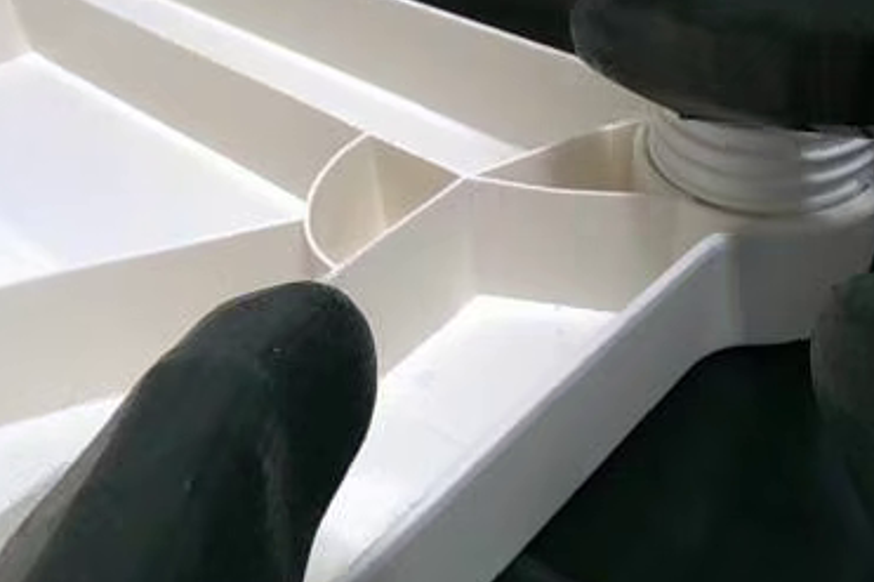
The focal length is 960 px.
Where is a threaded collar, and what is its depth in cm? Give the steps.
Position in the image: (762, 161)
Edge pixels: (645, 153), (871, 184)
Size in the image = √((871 − 645)² + (184 − 153)²) = 228 px
Real size ≈ 4.1 cm
Depth = focal length × real size / size in the image = 960 × 4.1 / 228 = 17.3 cm
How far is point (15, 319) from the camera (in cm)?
17.6
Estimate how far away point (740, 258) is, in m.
0.176
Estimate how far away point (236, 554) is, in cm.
6.5
